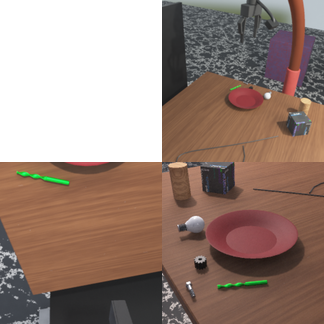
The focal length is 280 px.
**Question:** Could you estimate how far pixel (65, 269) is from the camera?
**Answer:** Somewhere near 53.5 cm.

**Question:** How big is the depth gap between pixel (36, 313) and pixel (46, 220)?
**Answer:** Around 121.1 cm deeper.

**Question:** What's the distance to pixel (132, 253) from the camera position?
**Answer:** That's 52.4 cm.

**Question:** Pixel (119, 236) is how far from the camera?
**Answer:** I'd estimate 49.9 cm.

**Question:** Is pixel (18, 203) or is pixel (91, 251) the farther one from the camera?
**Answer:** It would be pixel (91, 251).

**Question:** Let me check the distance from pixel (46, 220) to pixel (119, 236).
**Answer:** ~13.2 cm

